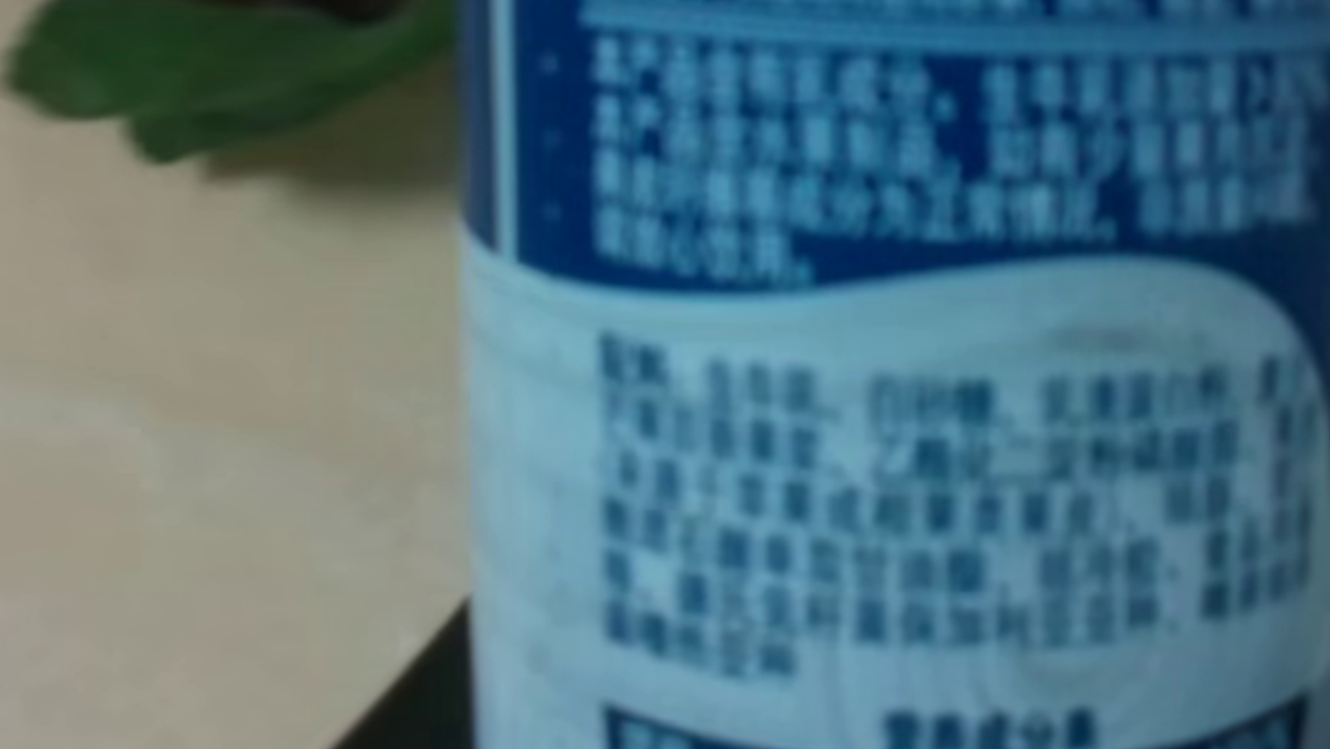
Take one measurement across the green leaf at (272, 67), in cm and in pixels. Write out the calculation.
Physical size ≈ 6.2 cm
Edges: (6, 81), (430, 60)
Apparent size = sqrt((430 - 6)^2 + (81 - 60)^2) = 425 px
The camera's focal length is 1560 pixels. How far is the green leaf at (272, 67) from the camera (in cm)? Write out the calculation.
Depth = focal length * physical size / apparent size = 1560 * 6.2 / 425 = 22.8 cm
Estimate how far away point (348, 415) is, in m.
0.263
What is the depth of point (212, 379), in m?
0.265
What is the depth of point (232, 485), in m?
0.264
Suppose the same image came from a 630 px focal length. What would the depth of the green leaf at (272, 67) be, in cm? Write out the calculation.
Depth = focal length * physical size / apparent size = 630 * 6.2 / 425 = 9.2 cm
